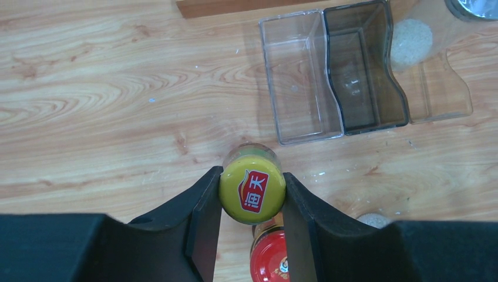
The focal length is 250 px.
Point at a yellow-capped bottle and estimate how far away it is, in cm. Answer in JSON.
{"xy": [251, 181], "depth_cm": 11.9}
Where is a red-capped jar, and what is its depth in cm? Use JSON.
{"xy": [268, 249], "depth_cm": 23.5}
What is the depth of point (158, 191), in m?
0.373
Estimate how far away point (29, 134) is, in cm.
37.7
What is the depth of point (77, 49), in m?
0.379
